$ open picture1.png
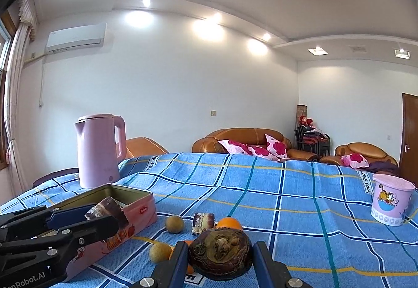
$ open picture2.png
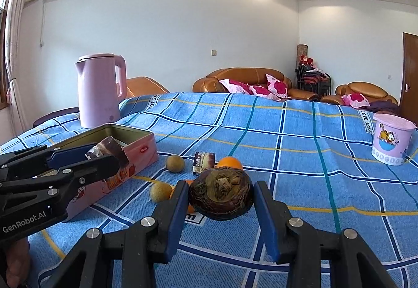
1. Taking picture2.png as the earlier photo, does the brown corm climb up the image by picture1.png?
no
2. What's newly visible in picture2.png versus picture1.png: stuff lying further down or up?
down
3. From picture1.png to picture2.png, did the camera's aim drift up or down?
down
